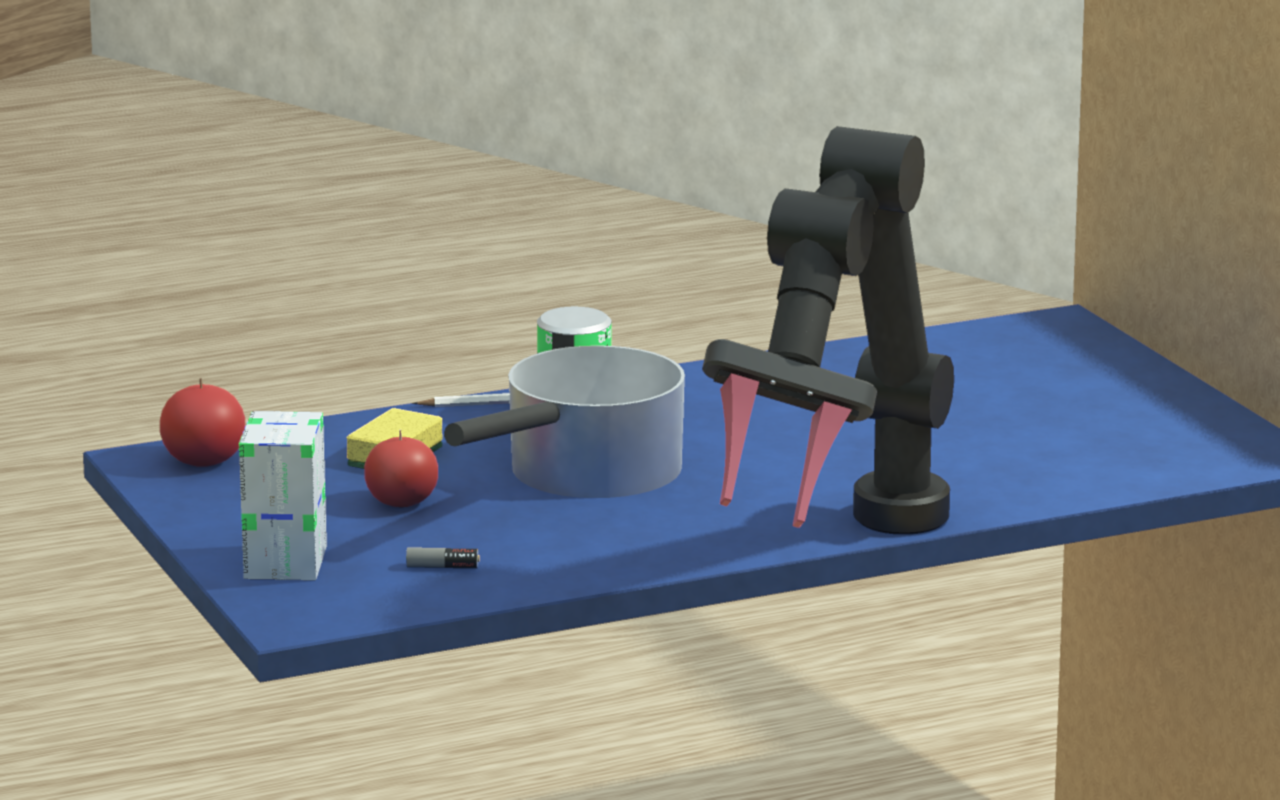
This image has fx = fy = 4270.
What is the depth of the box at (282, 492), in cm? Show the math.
Physical span ≈ 15.2 cm
Edge pixels: (280, 412), (285, 579)
Apparent span = sqrt((285 - 280)^2 + (579 - 412)^2) = 167 px
Depth = focal length * physical span / apparent span = 4270 * 15.2 / 167 = 388.6 cm
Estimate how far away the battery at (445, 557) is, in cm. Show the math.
Physical span ≈ 6.6 cm
Edge pixels: (406, 557), (478, 558)
Apparent span = sqrt((478 - 406)^2 + (558 - 557)^2) = 72 px
Depth = focal length * physical span / apparent span = 4270 * 6.6 / 72 = 391.4 cm
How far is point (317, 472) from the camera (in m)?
3.890
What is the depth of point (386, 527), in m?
4.014
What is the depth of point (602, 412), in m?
4.051
